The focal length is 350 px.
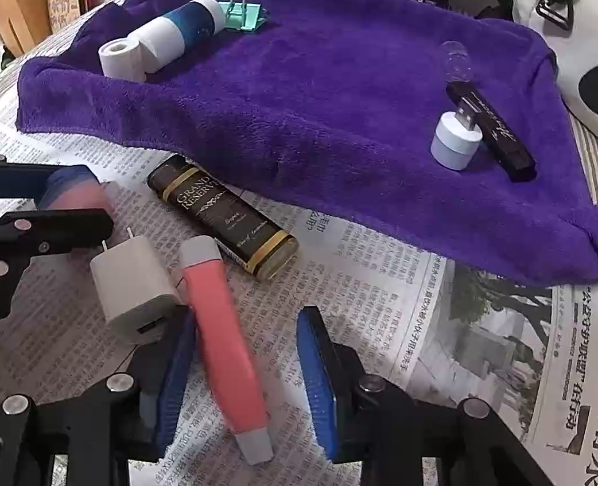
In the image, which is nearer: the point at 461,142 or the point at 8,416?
the point at 8,416

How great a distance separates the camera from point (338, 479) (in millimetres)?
98

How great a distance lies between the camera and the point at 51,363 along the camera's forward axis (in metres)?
0.110

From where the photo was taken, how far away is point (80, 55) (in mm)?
194

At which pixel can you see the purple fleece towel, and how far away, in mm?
(325, 89), 203 mm

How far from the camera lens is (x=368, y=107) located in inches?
7.63

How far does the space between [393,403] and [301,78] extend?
0.645 feet

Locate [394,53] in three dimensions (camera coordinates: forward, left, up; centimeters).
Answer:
(23.4, -7.7, 14.1)

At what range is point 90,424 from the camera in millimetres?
57

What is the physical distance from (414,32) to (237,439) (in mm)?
298

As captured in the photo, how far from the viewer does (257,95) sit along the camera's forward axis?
198 millimetres

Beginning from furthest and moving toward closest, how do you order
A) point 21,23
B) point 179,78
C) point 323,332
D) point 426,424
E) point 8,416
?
point 21,23 → point 179,78 → point 323,332 → point 426,424 → point 8,416

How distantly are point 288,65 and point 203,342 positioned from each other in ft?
0.616

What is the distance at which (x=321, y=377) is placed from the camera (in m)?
0.085

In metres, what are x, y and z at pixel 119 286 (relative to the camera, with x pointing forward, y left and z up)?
(0.109, 0.061, -0.015)

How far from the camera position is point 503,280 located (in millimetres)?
140

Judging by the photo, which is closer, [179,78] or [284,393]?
[284,393]

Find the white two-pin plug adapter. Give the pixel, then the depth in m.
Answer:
(133, 287), 0.109 m

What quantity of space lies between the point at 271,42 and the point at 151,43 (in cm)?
9.1
